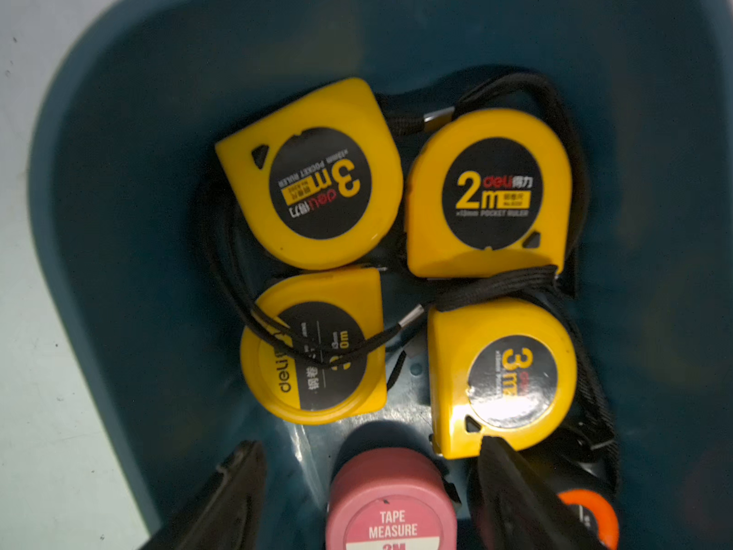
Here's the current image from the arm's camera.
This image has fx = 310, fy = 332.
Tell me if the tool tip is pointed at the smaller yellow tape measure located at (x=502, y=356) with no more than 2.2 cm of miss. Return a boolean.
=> false
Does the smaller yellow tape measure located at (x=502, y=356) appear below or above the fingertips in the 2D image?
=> above
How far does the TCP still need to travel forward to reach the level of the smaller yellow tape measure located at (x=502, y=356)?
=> 2.3 cm
